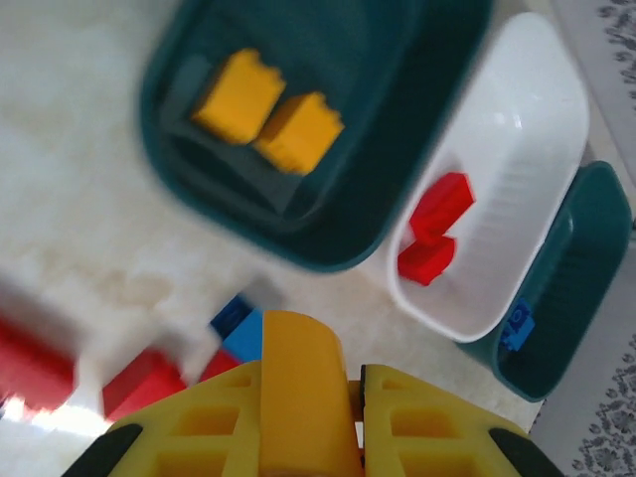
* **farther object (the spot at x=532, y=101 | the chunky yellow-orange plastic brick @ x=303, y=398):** spot at x=532, y=101
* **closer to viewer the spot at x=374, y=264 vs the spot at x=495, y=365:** spot at x=374, y=264
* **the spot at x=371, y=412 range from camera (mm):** 66
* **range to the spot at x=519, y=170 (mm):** 388
